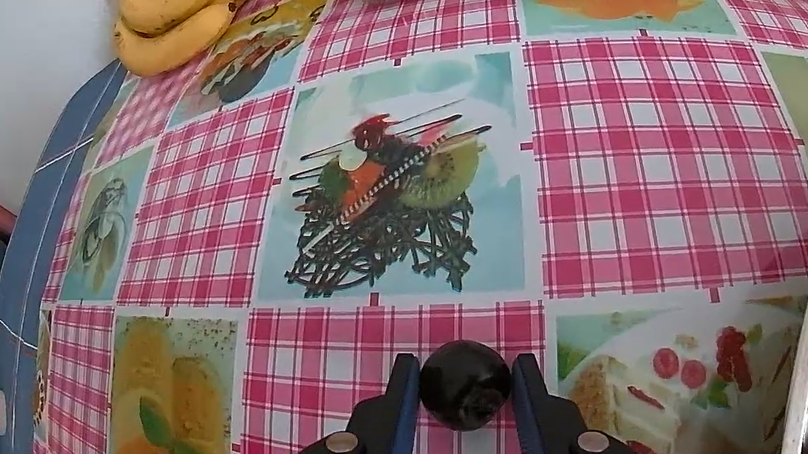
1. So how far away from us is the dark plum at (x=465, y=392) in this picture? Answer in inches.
4.3 in from the camera.
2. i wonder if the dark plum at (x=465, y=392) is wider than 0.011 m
yep
